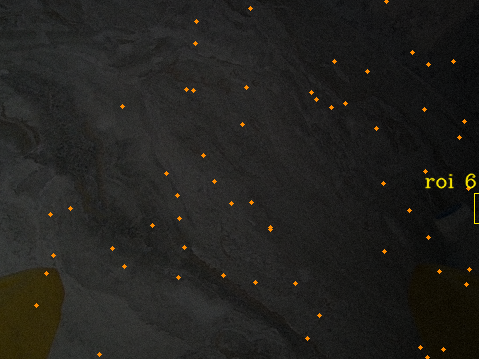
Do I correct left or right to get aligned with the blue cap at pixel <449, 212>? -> right
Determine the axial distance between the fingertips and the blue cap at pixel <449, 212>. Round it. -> 0.18 metres
